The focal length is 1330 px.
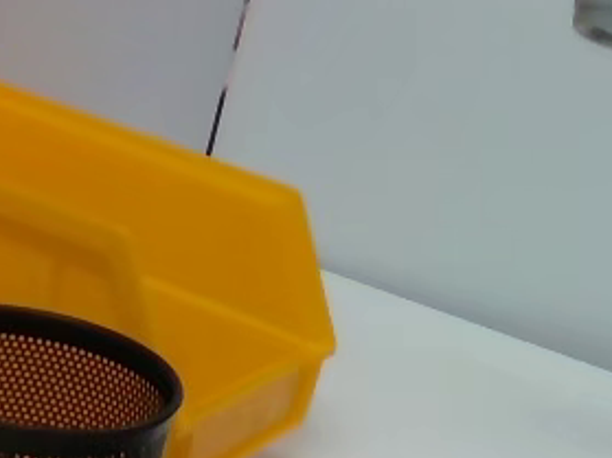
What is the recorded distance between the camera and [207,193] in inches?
23.08

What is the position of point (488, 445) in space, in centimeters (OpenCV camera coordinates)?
(9.4, 11.2, 68.2)

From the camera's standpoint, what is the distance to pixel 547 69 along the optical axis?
86.6 centimetres

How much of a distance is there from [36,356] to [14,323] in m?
0.012

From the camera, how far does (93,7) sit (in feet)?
2.471

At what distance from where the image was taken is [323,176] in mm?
931

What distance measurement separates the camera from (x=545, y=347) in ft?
2.960

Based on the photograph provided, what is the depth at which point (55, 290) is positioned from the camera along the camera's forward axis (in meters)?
0.470

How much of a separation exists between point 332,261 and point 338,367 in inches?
8.15

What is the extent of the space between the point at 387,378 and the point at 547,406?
0.098 m

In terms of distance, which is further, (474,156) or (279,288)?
(474,156)

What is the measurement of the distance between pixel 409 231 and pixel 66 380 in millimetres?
533

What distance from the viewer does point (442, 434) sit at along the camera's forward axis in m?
0.680

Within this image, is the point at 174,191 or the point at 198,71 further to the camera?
the point at 198,71

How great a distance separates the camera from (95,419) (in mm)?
405

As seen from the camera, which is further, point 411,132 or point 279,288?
point 411,132

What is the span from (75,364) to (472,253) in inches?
21.01

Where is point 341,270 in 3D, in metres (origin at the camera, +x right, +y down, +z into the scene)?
(0.024, 0.029, 0.939)

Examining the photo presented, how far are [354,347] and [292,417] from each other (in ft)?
0.695

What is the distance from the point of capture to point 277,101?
93.1 cm

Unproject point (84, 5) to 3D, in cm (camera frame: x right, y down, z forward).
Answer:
(-11.9, -12.1, 74.5)
